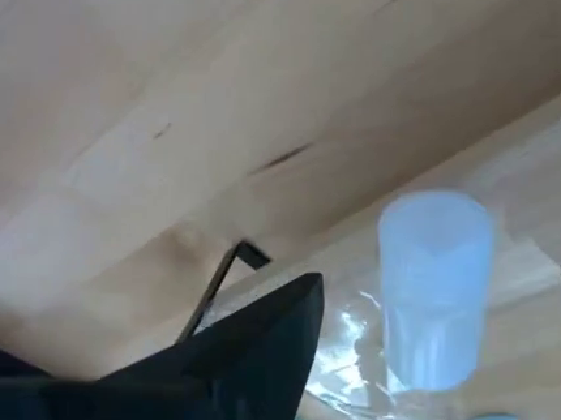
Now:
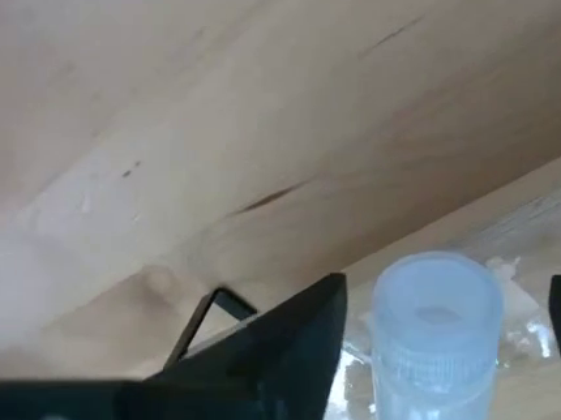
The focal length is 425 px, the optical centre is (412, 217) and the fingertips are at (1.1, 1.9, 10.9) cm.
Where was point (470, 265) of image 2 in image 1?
[464, 200]
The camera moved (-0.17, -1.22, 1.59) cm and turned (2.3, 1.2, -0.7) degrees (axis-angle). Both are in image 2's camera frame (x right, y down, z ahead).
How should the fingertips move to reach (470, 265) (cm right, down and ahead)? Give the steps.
Match in image 1: (464, 200)
Lens distortion: small
With the camera's turn undone = (464, 200) rotated by (-2.3, -1.2, 0.7) degrees = (455, 218)
Disparity in y = 218 - 265 = -47 px
Pixels from centre = 218 - 217 = 1 px
Depth = (focal length * move down - pixels from centre * move ahead) / disparity = (425 * (-1.22) - 1 * 1.59) / (-47) = (-518.5 - 1.59) / (-47) = -520.09 / (-47) = 11.1 cm
Right of the camera = (x - centre x) * depth / focal length = (470 - 412) * 11.1 / 425 = 1.5 cm
Down from the camera = (y - centre y) * depth / focal length = (265 - 217) * 11.1 / 425 = 1.3 cm
From the fingertips = (right, down, depth) - fingertips = (1.5, 1.3, 11.1) - (1.1, 1.9, 10.9) = (0.4, -0.6, 0.2) cm
Between the fingers? yes
